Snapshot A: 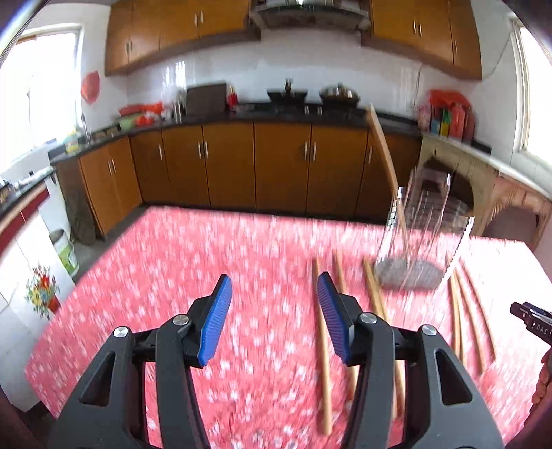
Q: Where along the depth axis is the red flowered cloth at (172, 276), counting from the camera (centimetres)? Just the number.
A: 29.3
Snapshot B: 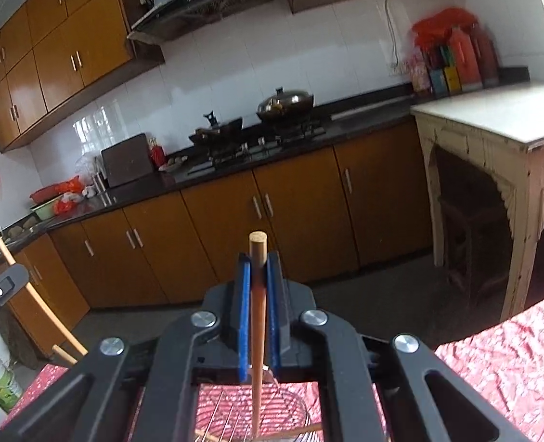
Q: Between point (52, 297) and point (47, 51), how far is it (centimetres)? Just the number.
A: 162.7
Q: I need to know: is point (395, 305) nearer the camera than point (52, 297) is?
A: yes
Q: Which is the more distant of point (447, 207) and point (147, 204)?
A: point (147, 204)
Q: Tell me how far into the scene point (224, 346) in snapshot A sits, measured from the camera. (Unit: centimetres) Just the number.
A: 20.7
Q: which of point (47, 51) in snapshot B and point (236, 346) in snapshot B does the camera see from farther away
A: point (47, 51) in snapshot B
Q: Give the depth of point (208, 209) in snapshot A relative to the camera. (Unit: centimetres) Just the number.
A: 167.8
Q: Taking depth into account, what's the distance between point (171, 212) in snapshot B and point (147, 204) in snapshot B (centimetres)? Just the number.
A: 13.8
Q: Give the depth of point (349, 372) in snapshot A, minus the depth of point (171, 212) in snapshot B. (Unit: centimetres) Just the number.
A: -123.4
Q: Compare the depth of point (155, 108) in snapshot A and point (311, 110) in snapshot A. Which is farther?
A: point (155, 108) in snapshot A
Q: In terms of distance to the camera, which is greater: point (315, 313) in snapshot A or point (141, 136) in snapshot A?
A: point (141, 136) in snapshot A
